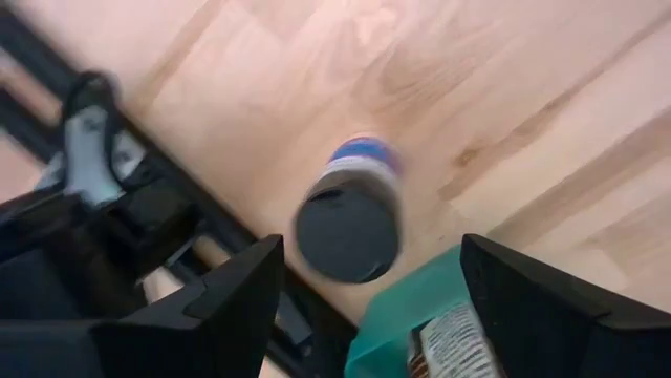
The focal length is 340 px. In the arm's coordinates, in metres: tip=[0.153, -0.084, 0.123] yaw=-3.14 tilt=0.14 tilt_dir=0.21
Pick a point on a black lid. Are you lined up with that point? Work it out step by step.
Black lid: pixel (346, 219)
Spot straight below the gripper: (373, 212)
Offset right in the image ~ -0.011 m
Offset up in the image ~ -0.004 m
Image right, in the arm's axes = (cos(yaw), sin(yaw)) = (cos(-3.14), sin(-3.14)) = (-1.000, -0.002)
Image up, in the arm's axes = (-sin(yaw), cos(yaw)) = (0.002, -1.000)
Move = offset right * image right + offset up * image up = -0.011 * (-1.000, -0.002) + (-0.004) * (0.002, -1.000) = (0.011, 0.004) m
Target = tip + move = (0.153, -0.084) + (0.011, 0.004) = (0.164, -0.080) m
Length of the move = sqrt(0.011**2 + 0.004**2) = 0.012 m
Lined up (within 0.02 m)? 0.012 < 0.02, so yes
